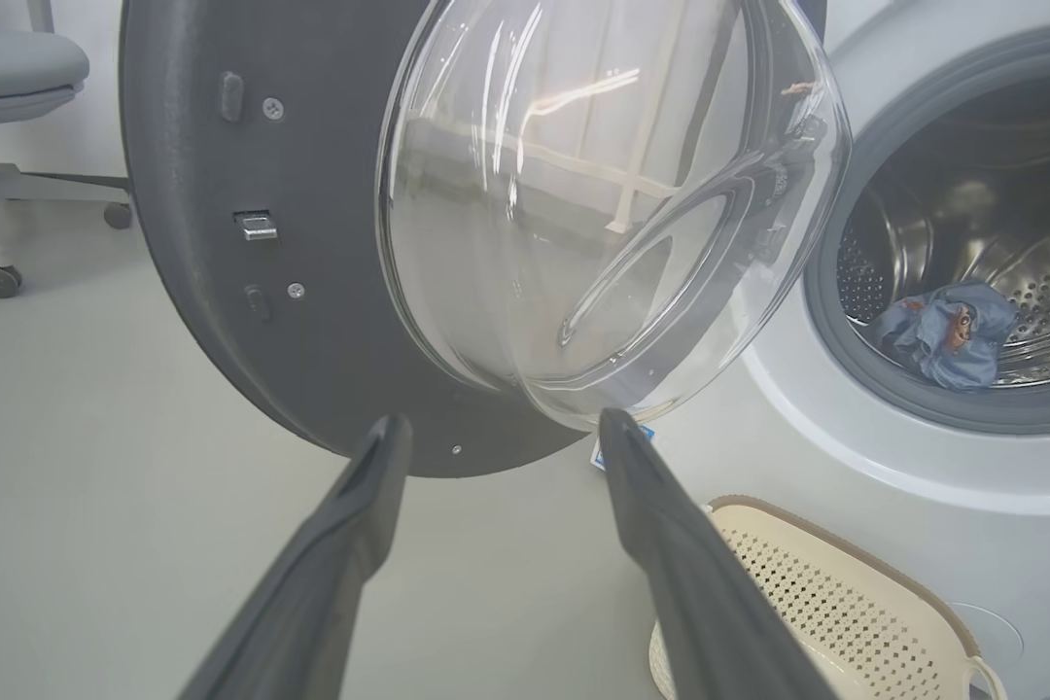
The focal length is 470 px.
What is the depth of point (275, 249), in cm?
18.9
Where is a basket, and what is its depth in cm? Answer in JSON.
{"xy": [888, 643], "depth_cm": 49.3}
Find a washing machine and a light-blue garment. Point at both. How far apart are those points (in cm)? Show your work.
Washing machine: at (520, 215), depth ≈ 21.1 cm
Light-blue garment: at (909, 332), depth ≈ 48.2 cm
Offset in the image plane ≈ 41.2 cm
Depth offset = 48.2 - 21.1 = 27.1 cm
Straight-line distance = √(offset in the image plane² + depth offset²) = √(41.2² + 27.1²) = 49.3 cm
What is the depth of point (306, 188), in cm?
18.4
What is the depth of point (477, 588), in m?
0.543
